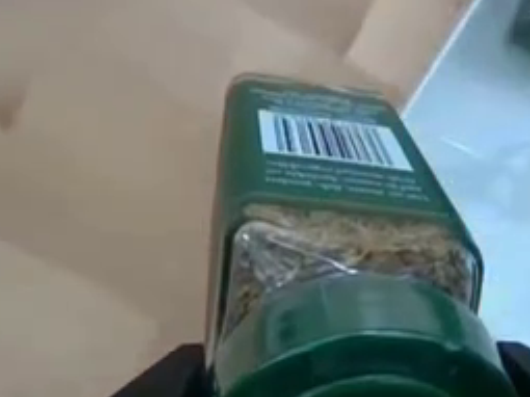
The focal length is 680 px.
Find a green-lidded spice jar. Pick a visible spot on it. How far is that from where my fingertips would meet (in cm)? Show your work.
Where the fingertips would meet: pixel (360, 369), depth ≈ 10.9 cm
Green-lidded spice jar: pixel (341, 281), depth ≈ 9.3 cm
Ahead = object depth - fingertip depth = 9.3 - 10.9 = -1.6 cm
Right of the fingertips ≈ -0.4 cm
Down from the fingertips ≈ -1.5 cm
Straight-line distance = sqrt(ahead^2 + right^2 + down^2) = sqrt((-1.6)^2 + (-0.4)^2 + (-1.5)^2) = 2.2 cm
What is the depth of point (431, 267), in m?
0.10
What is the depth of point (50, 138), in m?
0.30
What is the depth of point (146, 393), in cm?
8.3
